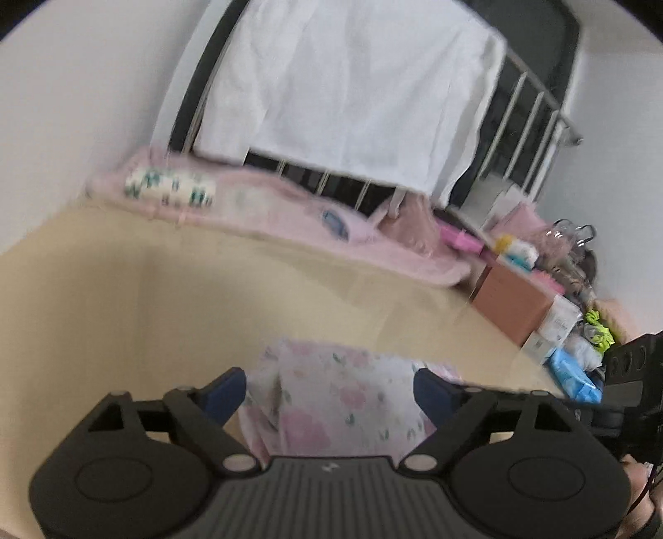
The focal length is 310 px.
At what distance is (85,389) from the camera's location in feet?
0.48

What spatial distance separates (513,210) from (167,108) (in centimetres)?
106.0

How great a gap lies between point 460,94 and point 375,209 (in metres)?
0.47

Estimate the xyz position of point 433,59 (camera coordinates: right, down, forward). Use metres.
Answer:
(0.295, -0.702, 0.666)

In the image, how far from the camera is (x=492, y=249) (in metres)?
0.76

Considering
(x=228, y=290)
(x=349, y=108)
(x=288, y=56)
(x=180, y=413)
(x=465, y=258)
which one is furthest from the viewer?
(x=465, y=258)

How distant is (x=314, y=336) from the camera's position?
321mm

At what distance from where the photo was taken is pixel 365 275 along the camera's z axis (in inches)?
22.39

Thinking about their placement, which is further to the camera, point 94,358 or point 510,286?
point 510,286

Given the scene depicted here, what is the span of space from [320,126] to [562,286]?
2.404 feet

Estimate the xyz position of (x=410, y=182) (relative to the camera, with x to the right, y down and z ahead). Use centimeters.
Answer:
(21.7, -32.7, 79.5)

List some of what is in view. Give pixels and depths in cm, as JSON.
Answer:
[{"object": "beige table", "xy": [124, 290], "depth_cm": 24.9}]

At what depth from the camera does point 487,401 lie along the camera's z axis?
0.270 ft

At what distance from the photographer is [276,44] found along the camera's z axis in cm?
53.7

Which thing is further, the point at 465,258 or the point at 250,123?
the point at 465,258

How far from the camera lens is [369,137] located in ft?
2.44

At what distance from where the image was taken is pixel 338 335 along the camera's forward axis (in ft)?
1.12

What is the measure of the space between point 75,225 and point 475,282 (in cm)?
86.4
